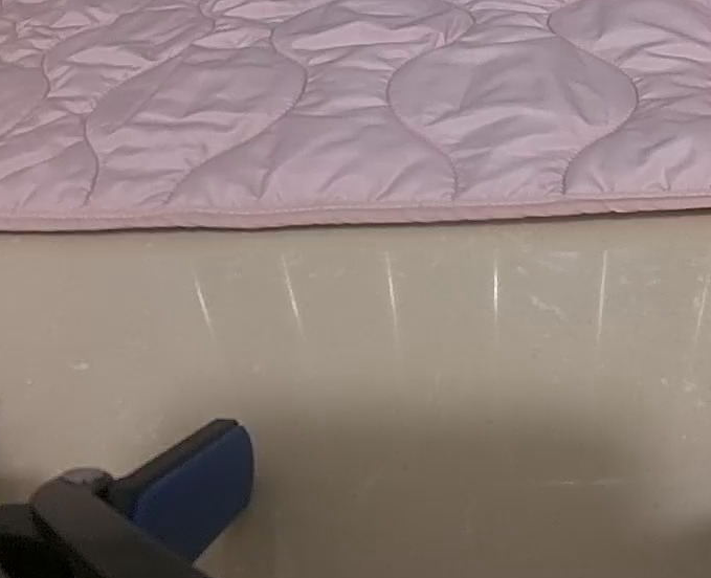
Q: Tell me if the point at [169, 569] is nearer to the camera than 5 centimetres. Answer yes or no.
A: no
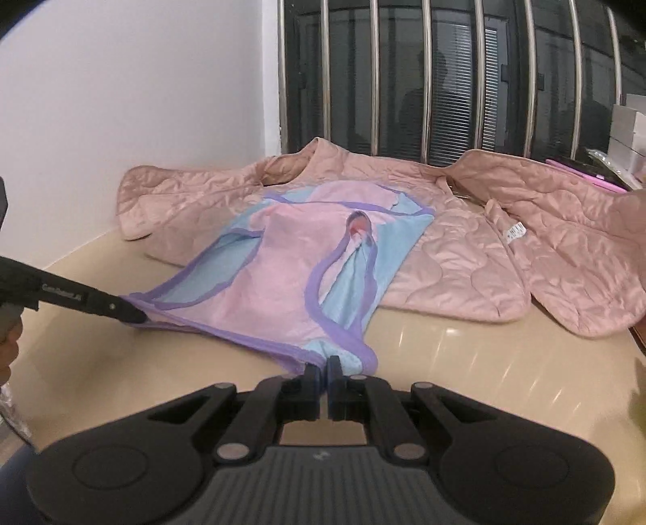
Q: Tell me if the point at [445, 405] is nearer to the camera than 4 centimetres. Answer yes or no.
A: no
